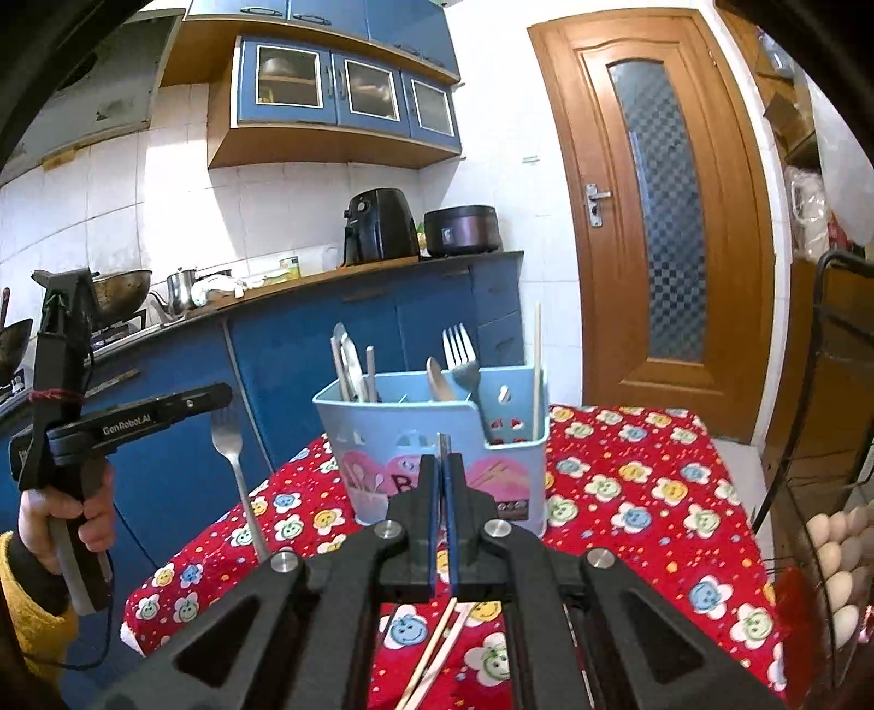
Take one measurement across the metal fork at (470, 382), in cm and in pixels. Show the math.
True span ≈ 9.8 cm
Endpoints: (449, 328), (489, 430)
Apparent span = √((489 - 449)² + (430 - 328)²) = 110 px
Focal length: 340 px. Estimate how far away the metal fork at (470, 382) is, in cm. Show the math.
Distance from the camera = focal length · true span / apparent span = 340 · 9.8 / 110 = 30.3 cm
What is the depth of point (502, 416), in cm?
29.1
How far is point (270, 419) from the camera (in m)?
0.67
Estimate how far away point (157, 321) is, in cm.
78.8
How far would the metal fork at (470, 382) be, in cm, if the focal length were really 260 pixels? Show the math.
Distance from the camera = focal length · true span / apparent span = 260 · 9.8 / 110 = 23.2 cm
